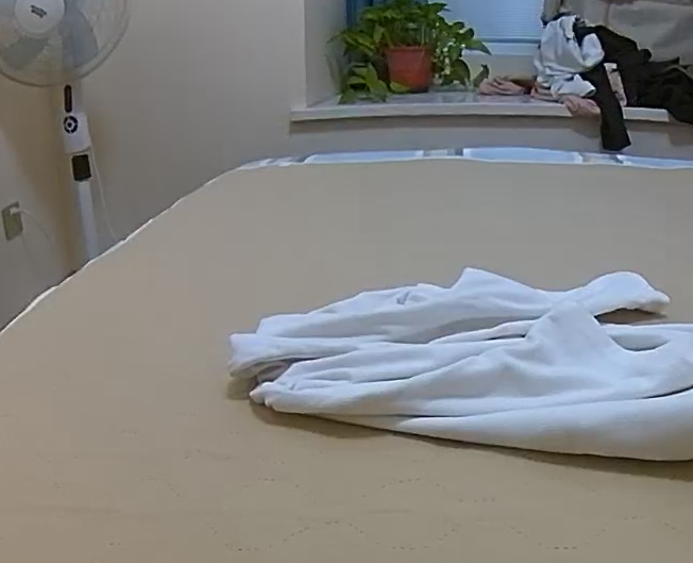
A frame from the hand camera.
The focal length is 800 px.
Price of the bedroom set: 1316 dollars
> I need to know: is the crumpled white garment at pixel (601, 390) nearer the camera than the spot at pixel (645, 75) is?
Yes.
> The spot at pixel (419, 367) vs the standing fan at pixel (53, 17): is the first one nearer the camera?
Yes.
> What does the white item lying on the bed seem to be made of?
It seems to be made of soft fabric.
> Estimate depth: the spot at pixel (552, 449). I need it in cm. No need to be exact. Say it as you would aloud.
Fifty centimetres.
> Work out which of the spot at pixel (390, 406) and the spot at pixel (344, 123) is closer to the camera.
The spot at pixel (390, 406).
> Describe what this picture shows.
A crumpled white piece of clothing or cloth lies on a tan-covered bed, with a standing fan to the left and a potted plant and a pile of clothes on the windowsill behind.
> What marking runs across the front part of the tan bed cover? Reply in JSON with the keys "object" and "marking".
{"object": "tan bed cover", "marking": "faint wavy dotted lines"}
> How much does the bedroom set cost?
The bedroom set costs 1316 dollars.
